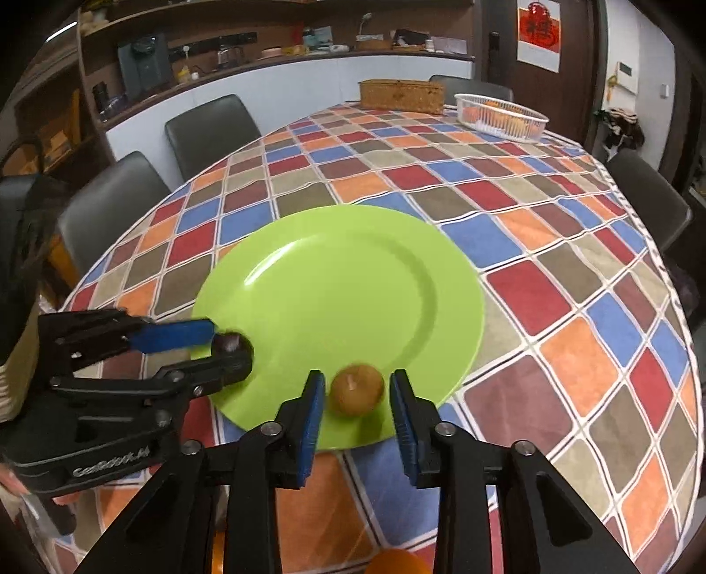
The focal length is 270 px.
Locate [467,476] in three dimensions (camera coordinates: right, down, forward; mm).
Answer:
(27, 42, 53)

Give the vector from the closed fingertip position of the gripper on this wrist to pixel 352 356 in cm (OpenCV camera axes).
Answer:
(-0.4, -0.3, 4.5)

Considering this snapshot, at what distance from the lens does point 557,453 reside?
11.9 centimetres

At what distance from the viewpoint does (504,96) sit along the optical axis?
2.380 ft

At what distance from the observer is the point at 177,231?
1.022ft

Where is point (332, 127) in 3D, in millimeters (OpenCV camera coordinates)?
(-58, -422, 550)

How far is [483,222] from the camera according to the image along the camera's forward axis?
265 millimetres

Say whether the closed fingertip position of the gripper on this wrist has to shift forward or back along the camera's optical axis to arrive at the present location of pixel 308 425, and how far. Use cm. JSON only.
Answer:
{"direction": "back", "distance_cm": 4.7}

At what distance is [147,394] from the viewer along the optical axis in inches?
3.05

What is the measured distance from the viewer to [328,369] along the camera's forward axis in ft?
0.555

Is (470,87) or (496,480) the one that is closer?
(496,480)

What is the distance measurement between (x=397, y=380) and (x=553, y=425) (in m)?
0.126

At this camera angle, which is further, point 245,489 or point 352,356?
point 352,356

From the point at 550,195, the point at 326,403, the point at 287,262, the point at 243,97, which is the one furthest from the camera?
the point at 243,97

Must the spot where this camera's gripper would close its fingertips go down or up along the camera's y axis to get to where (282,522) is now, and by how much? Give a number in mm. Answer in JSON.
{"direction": "down", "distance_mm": 86}

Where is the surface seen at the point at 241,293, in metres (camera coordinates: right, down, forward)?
(-0.095, -0.009, 0.210)

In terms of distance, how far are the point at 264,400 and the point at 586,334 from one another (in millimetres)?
251

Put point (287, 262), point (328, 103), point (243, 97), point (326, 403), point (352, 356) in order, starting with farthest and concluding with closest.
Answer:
point (328, 103)
point (243, 97)
point (287, 262)
point (352, 356)
point (326, 403)

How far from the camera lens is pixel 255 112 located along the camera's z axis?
97.6 cm

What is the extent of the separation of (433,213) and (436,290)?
0.125 meters

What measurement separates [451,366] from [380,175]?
29.1cm

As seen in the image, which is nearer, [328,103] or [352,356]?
[352,356]

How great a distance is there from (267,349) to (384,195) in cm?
22.5

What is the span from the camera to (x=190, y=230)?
306 mm

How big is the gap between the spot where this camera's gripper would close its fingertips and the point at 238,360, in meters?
0.063

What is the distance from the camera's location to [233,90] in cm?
81.7

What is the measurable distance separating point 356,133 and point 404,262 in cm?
43.0
